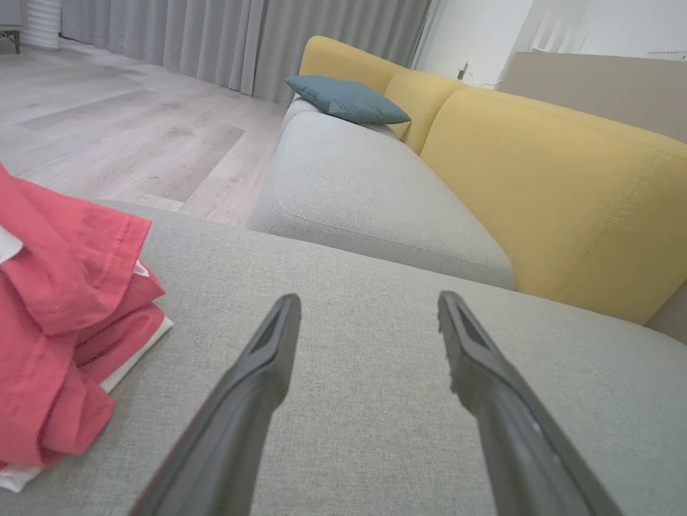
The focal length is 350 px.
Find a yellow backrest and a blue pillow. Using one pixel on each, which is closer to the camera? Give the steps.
Yellow backrest: pixel (600, 201), depth ≈ 66.1 cm
Blue pillow: pixel (346, 99), depth ≈ 158.6 cm
Comparison: 66.1 < 158.6
Closer: yellow backrest
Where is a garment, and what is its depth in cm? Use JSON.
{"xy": [53, 317], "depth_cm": 16.4}
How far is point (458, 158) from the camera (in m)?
1.245
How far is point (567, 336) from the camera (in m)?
0.458
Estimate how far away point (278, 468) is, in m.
0.206
